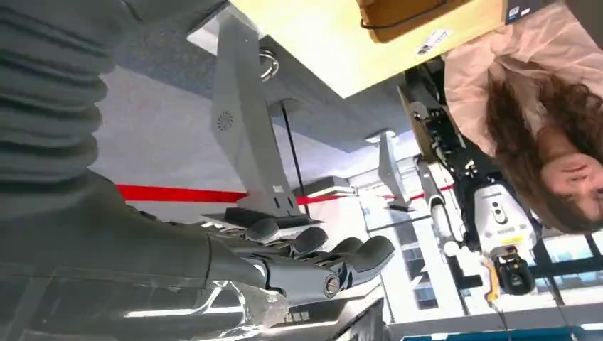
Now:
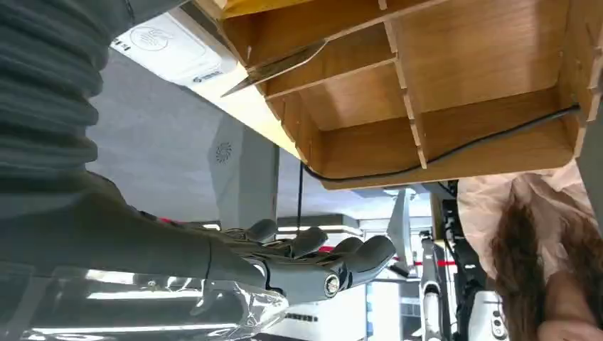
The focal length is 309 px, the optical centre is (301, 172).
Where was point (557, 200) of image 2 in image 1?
[527, 70]
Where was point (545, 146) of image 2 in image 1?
out of view
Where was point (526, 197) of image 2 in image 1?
[502, 77]
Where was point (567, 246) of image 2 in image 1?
[545, 102]
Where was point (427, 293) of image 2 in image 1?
[433, 206]
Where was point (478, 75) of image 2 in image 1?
out of view
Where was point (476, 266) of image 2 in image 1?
[469, 170]
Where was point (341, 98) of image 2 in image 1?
out of view
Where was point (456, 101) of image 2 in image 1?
out of view
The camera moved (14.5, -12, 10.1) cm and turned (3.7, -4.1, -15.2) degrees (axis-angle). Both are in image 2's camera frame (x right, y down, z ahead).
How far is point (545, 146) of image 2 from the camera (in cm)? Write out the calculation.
Same point in image 1: out of view, so can't triangulate
Depth ≈ 21.9 cm
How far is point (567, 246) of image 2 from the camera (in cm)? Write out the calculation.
Same point in image 1: (545, 102)
Lens distortion: small
Without the rotation = (545, 102) rotated by (-3.7, 4.1, 15.2) degrees = (589, 192)
Parallax in y = 192 - 246 = -54 px
Pixels from centre = 192 - 172 = 20 px
Depth = (focal length × move down - pixels from centre × move ahead) / parallax = (309 × (-12) - 20 × 10.1) / (-54) = (-3708 - 202) / (-54) = -3910 / (-54) = 72.4 cm
